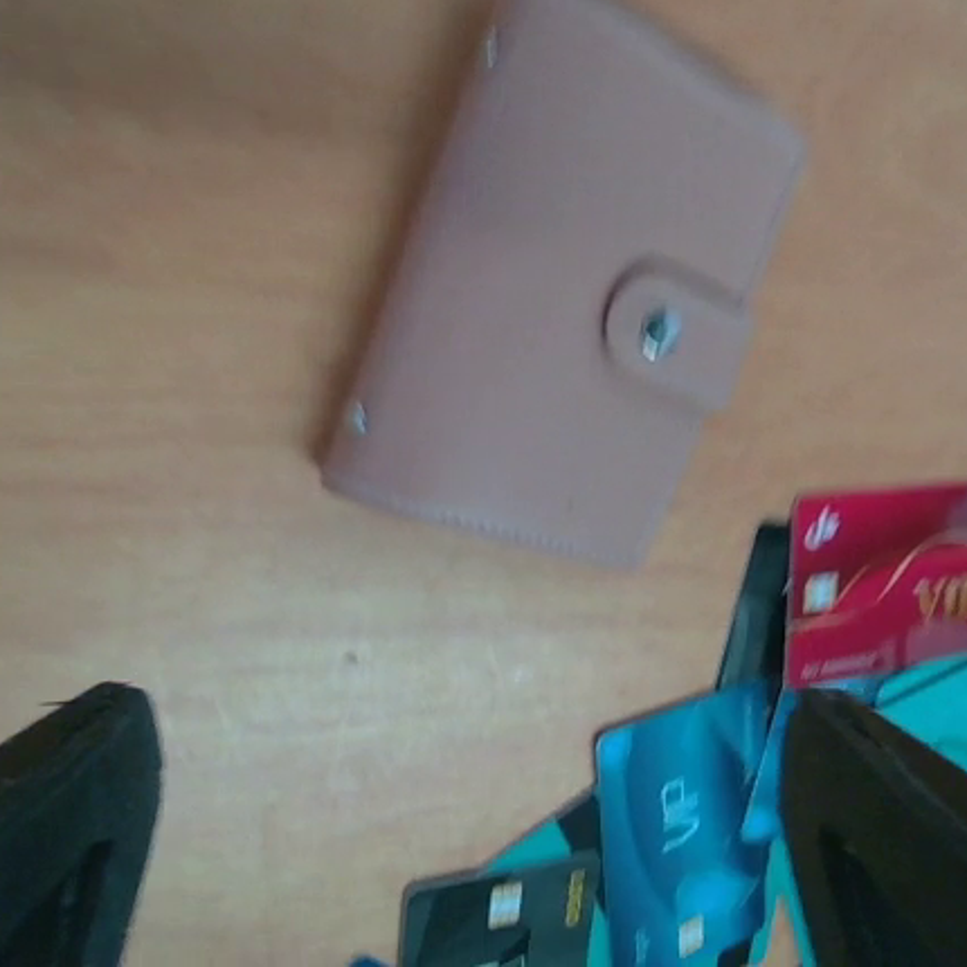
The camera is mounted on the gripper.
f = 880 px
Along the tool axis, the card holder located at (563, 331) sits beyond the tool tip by 9.6 cm.
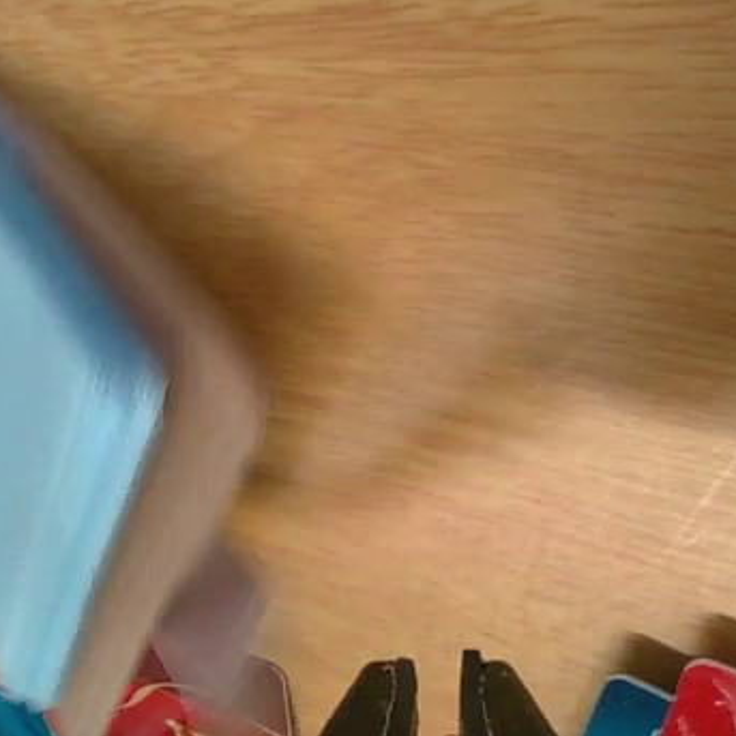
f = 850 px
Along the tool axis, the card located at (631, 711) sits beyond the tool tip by 2.3 cm.
